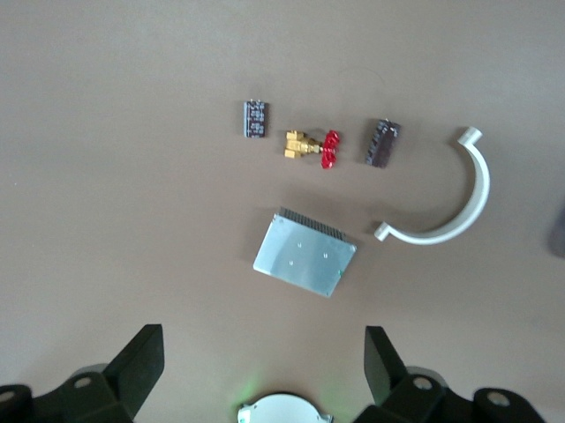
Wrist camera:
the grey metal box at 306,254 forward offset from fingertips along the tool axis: 13.6 in
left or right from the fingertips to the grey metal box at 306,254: Right
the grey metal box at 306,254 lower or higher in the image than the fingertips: Higher
